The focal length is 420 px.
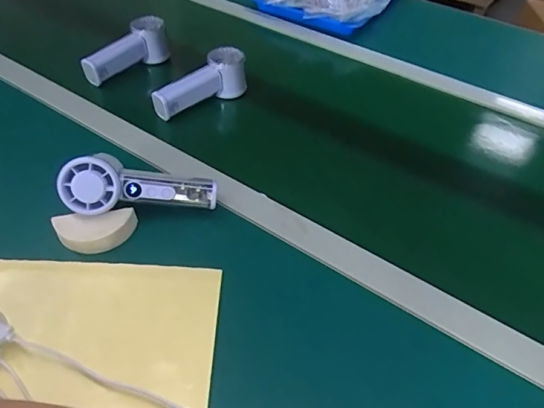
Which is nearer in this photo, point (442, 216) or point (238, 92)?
point (238, 92)

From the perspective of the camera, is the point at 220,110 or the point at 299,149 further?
the point at 299,149

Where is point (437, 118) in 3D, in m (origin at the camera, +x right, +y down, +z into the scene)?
(0.324, -0.167, 0.828)

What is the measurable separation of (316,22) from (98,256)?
0.602m

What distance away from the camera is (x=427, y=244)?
93.2 cm

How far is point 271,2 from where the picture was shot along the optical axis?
82.9 centimetres

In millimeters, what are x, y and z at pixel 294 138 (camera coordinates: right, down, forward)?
(42, -122, 791)

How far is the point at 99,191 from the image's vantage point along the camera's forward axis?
42.1cm

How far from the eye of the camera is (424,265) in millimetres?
956

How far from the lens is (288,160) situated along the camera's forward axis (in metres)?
0.817

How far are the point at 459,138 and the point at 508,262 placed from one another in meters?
0.303

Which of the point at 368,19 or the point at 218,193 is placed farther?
the point at 368,19

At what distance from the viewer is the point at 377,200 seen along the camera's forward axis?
89.8 centimetres

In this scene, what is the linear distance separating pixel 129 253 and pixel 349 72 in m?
0.581

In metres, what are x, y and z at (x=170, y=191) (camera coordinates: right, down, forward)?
(-0.106, -0.013, 0.444)

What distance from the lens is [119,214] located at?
0.434m

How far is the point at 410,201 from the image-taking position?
0.899m

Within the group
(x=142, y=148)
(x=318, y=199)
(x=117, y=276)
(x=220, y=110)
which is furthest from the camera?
(x=318, y=199)

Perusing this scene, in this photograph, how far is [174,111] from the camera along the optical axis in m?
0.583

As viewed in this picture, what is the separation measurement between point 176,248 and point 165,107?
217 millimetres

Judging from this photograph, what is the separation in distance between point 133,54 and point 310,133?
336 millimetres

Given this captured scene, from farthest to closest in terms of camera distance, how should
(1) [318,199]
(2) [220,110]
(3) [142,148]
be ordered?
1. (1) [318,199]
2. (2) [220,110]
3. (3) [142,148]

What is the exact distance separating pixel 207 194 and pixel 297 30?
1.641 ft
